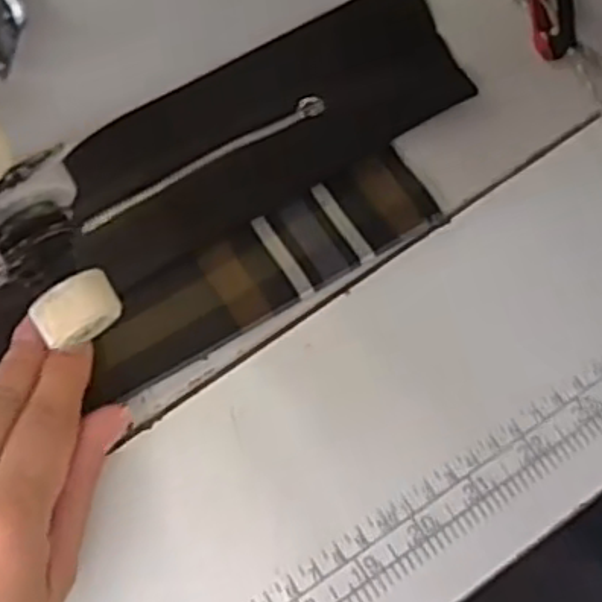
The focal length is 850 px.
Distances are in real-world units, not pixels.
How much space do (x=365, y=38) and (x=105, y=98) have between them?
0.200 m

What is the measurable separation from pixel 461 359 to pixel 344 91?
0.116 meters

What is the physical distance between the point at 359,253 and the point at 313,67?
7.9 centimetres

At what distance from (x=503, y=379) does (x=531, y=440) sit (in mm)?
23

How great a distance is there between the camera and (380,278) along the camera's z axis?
336mm

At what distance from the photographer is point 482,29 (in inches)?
14.35

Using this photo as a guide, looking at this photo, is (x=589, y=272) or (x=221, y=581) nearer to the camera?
(x=221, y=581)

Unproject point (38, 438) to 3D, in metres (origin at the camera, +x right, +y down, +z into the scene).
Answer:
(-0.084, 0.044, 0.270)

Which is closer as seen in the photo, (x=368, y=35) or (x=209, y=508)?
(x=209, y=508)

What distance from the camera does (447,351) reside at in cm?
33.5

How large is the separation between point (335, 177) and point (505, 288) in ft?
0.257

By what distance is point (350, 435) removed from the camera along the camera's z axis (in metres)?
0.328

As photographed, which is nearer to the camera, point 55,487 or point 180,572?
point 55,487

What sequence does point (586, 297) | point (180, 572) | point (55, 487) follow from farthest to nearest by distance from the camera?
point (586, 297), point (180, 572), point (55, 487)

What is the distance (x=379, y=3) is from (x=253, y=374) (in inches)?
6.44

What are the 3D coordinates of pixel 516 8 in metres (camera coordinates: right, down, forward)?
(0.091, -0.126, 0.365)

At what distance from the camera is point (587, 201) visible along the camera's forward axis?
355mm

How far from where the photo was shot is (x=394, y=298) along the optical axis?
1.101ft

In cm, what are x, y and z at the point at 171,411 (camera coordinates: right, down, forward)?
(-5.0, 4.1, 32.4)

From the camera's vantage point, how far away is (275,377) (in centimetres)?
32.8

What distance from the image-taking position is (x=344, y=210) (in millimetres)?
340

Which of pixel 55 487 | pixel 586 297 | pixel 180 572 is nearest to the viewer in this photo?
pixel 55 487

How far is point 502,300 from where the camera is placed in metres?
0.342
